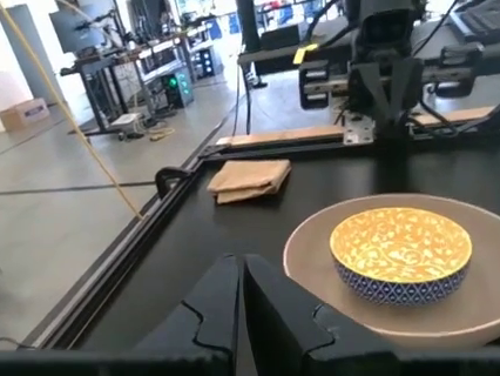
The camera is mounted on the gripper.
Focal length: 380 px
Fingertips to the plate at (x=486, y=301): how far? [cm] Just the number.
33.2

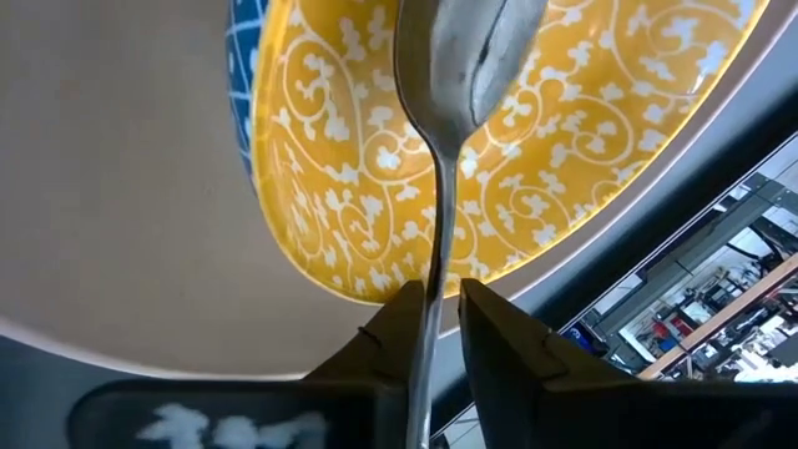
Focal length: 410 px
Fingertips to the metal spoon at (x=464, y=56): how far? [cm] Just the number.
6.0

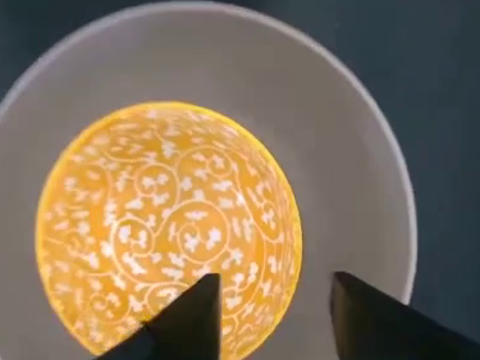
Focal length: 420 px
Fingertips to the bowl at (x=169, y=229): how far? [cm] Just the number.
9.2

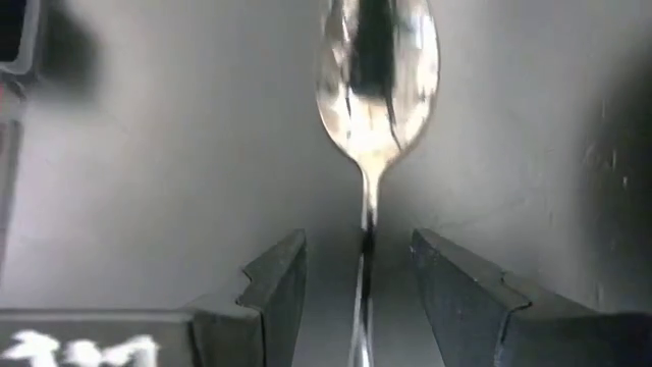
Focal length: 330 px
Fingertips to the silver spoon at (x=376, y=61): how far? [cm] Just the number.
6.7

